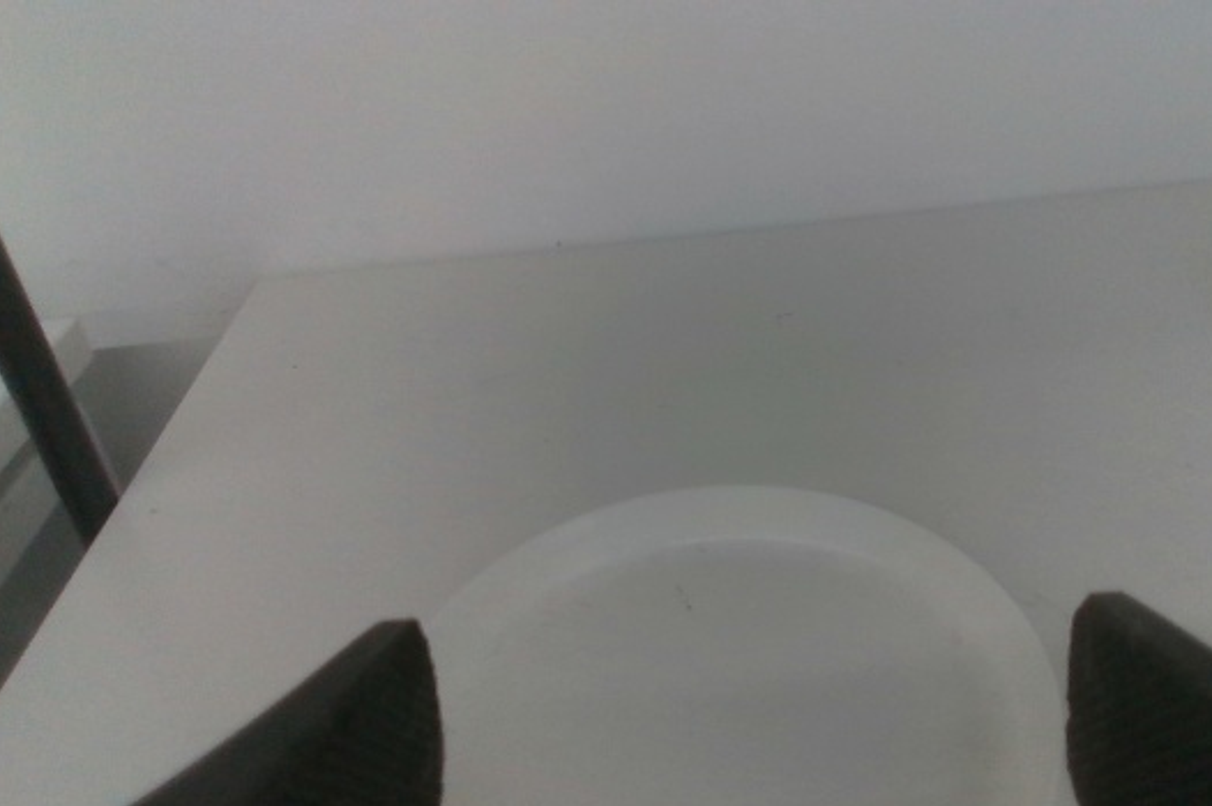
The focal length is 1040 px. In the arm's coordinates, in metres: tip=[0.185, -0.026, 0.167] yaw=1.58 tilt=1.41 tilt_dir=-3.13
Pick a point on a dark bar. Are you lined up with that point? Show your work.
Dark bar: pixel (40, 390)
Spot straight below the gripper: below the picture
Error right in the picture ~ -0.267 m
Error up in the picture ~ 0.263 m
Picture right, in the arm's axes = (cos(yaw), sin(yaw)) = (cos(1.58), sin(1.58)) = (-0.009, 1.000)
Picture up, in the arm's axes = (-sin(yaw), cos(yaw)) = (-1.000, -0.009)
Move = error right * picture right + error up * picture up = -0.267 * (-0.009, 1.000) + 0.263 * (-1.000, -0.009) = (-0.261, -0.269) m
Goal = tip + move = (0.185, -0.026) + (-0.261, -0.269) = (-0.076, -0.295) m
Length of the move = sqrt((-0.261)**2 + (-0.269)**2) = 0.375 m
Lined up (within 0.02 m)? 0.375 >= 0.02, so no
